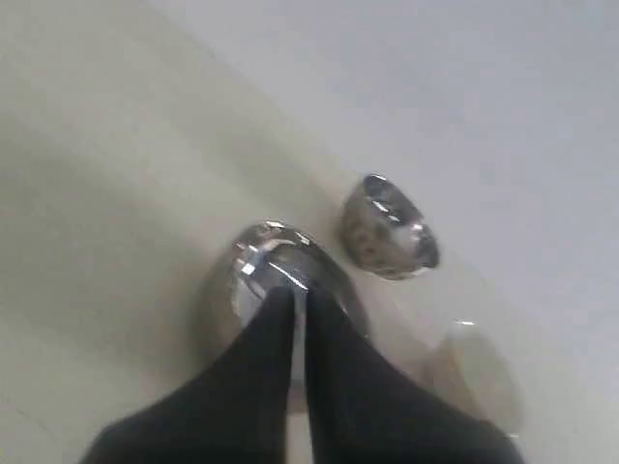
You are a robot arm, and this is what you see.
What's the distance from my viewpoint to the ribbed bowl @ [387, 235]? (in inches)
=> about 20.2 in
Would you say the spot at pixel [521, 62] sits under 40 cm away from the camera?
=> no
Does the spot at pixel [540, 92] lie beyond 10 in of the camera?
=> yes
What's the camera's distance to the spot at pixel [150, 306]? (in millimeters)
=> about 310 mm
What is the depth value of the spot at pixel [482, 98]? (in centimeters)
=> about 62.2 cm
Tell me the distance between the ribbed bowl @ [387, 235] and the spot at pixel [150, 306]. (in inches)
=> about 11.0 in
